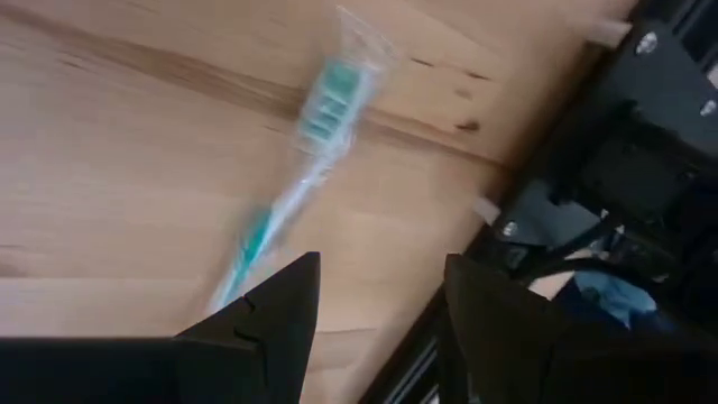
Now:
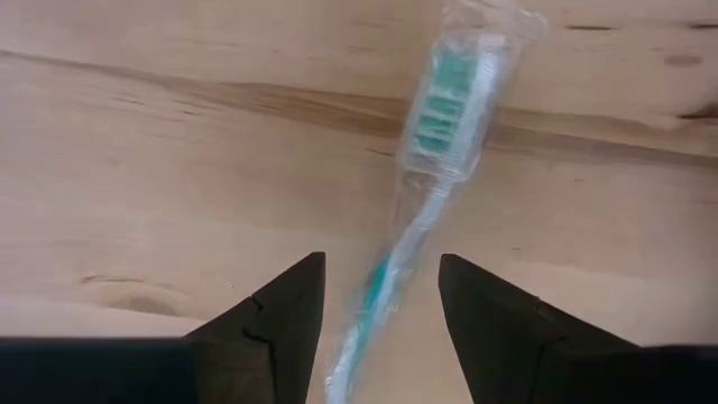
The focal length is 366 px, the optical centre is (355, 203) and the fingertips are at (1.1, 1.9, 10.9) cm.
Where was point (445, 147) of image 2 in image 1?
[330, 136]
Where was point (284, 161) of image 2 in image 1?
[182, 126]
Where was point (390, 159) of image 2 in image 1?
[279, 135]
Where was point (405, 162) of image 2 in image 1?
[296, 142]
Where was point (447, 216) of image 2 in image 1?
[323, 185]
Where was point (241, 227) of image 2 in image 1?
[125, 183]
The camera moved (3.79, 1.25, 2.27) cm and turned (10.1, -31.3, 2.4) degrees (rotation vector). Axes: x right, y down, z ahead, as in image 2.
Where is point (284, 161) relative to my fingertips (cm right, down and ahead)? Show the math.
In image 1: (182, 126)
Lens distortion: small
Without the rotation = (182, 126) rotated by (-10.1, 31.3, -2.4) degrees = (394, 200)
Parallax in x = 394 - 284 = 110 px
Pixels from centre = 394 - 355 = 39 px
Depth = (focal length × move right - pixels from centre × move ahead) / parallax = (366 × 3.79 - 39 × 2.27) / 110 = (1387.14 - 88.53) / 110 = 1298.61 / 110 = 11.8 cm
Right of the camera = (x - centre x) × depth / focal length = (284 - 355) × 11.8 / 366 = -2.3 cm
Down from the camera = (y - centre y) × depth / focal length = (161 - 203) × 11.8 / 366 = -1.4 cm
From the fingertips = (right, down, depth) - fingertips = (-2.3, -1.4, 11.8) - (1.1, 1.9, 10.9) = (-3.4, -3.3, 0.9) cm
Would the fingertips close on that exact spot? no
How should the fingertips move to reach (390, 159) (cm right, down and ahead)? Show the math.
In image 1: (279, 135)
Lens distortion: small
Without the rotation = (279, 135) rotated by (-10.1, 31.3, -2.4) degrees = (484, 200)
Parallax in x = 484 - 390 = 94 px
Pixels from centre = 484 - 355 = 129 px
Depth = (focal length × move right - pixels from centre × move ahead) / parallax = (366 × 3.79 - 129 × 2.27) / 94 = (1387.14 - 292.83) / 94 = 1094.31 / 94 = 11.6 cm
Right of the camera = (x - centre x) × depth / focal length = (390 - 355) × 11.6 / 366 = 1.1 cm
Down from the camera = (y - centre y) × depth / focal length = (159 - 203) × 11.6 / 366 = -1.4 cm
From the fingertips = (right, down, depth) - fingertips = (1.1, -1.4, 11.6) - (1.1, 1.9, 10.9) = (0.0, -3.3, 0.7) cm
Would the fingertips close on that exact spot? no
